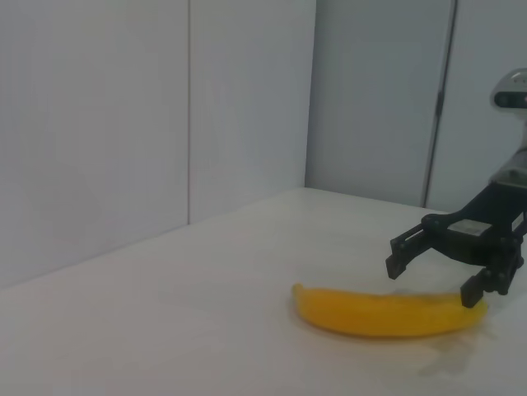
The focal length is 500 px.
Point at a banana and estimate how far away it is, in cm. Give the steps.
Pixel: (370, 315)
Endpoints: (295, 308), (481, 319)
Apparent span = √((481 − 295)² + (319 − 308)²) = 186 px
Real span ≈ 17.5 cm
Distance = focal length × real span ÷ apparent span = 500 × 17.5 ÷ 186 = 47.0 cm
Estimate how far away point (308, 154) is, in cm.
101.1
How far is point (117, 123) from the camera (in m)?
0.581
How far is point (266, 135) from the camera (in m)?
0.861
